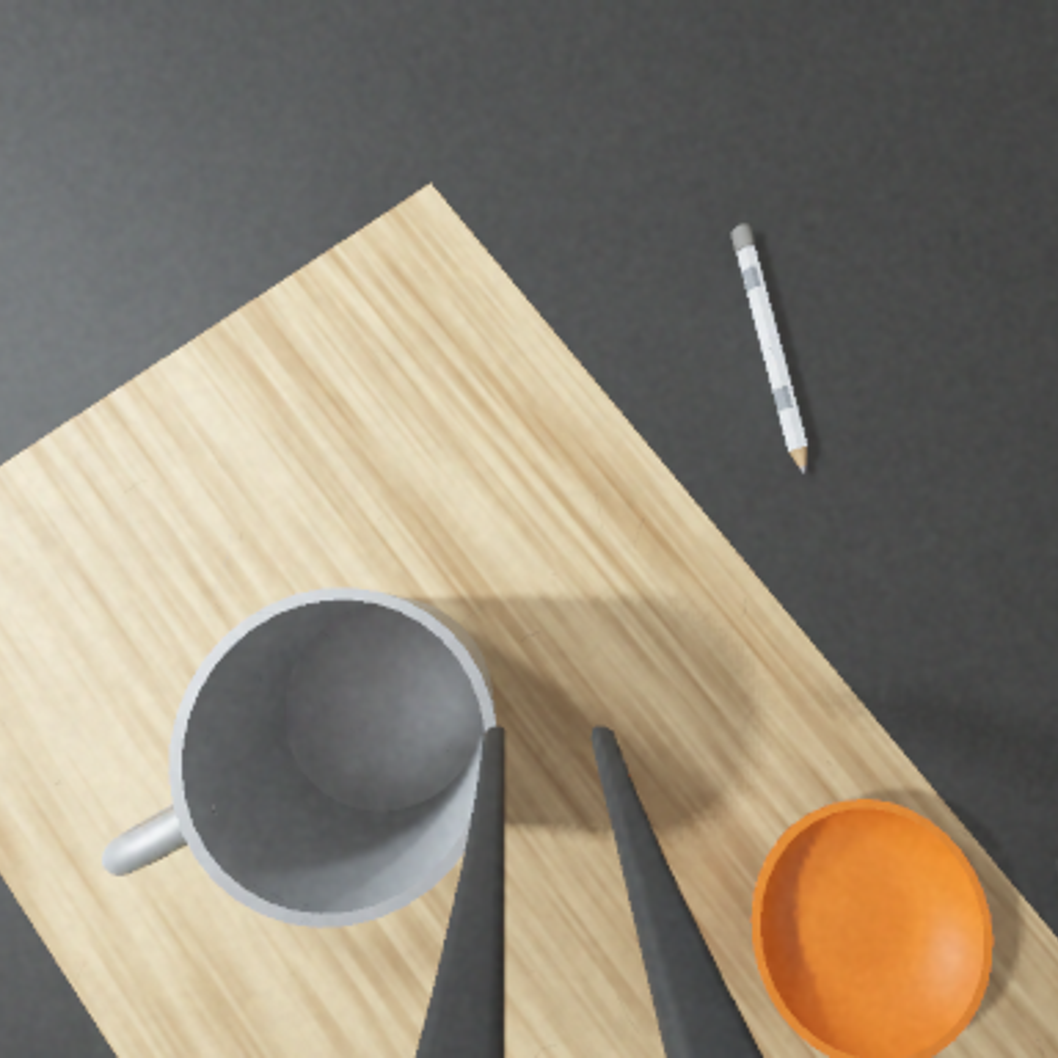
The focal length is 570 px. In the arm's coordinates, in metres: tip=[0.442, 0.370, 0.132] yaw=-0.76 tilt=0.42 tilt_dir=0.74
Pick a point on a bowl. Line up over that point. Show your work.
Bowl: at (872, 932)
Spot straight below the gripper: (520, 684)
Error right in the image ~ 0.127 m
Error up in the image ~ -0.087 m
Image right, in the arm's axes = (cos(yaw), sin(yaw)) = (cos(-0.76), sin(-0.76)) = (0.725, -0.689)
Image up, in the arm's axes = (-sin(yaw), cos(yaw)) = (0.689, 0.725)
Move = error right * image right + error up * image up = 0.127 * (0.725, -0.689) + (-0.087) * (0.689, 0.725) = (0.032, -0.151) m
New position = tip + move = (0.442, 0.370) + (0.032, -0.151) = (0.474, 0.219) m
Distance to move = sqrt(0.032**2 + (-0.151)**2) = 0.154 m
Lined up already (within 0.02 m)? 0.154 >= 0.02, so no
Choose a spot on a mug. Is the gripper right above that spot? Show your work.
Mug: at (326, 759)
Spot straight below the gripper: (520, 684)
Error right in the image ~ -0.071 m
Error up in the image ~ -0.026 m
Image right, in the arm's axes = (cos(yaw), sin(yaw)) = (cos(-0.76), sin(-0.76)) = (0.725, -0.689)
Image up, in the arm's axes = (-sin(yaw), cos(yaw)) = (0.689, 0.725)
Move = error right * image right + error up * image up = -0.071 * (0.725, -0.689) + (-0.026) * (0.689, 0.725) = (-0.069, 0.030) m
New position = tip + move = (0.442, 0.370) + (-0.069, 0.030) = (0.373, 0.400) m
Distance to move = sqrt((-0.069)**2 + 0.030**2) = 0.075 m
Lined up (within 0.02 m)? 0.075 >= 0.02, so no
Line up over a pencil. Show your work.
Pencil: at (770, 345)
Spot straight below the gripper: (520, 684)
Error right in the image ~ 0.103 m
Error up in the image ~ 0.137 m
Image right, in the arm's axes = (cos(yaw), sin(yaw)) = (cos(-0.76), sin(-0.76)) = (0.725, -0.689)
Image up, in the arm's axes = (-sin(yaw), cos(yaw)) = (0.689, 0.725)
Move = error right * image right + error up * image up = 0.103 * (0.725, -0.689) + 0.137 * (0.689, 0.725) = (0.169, 0.028) m
New position = tip + move = (0.442, 0.370) + (0.169, 0.028) = (0.611, 0.398) m
Distance to move = sqrt(0.169**2 + 0.028**2) = 0.171 m
Lined up already (within 0.02 m)? 0.171 >= 0.02, so no
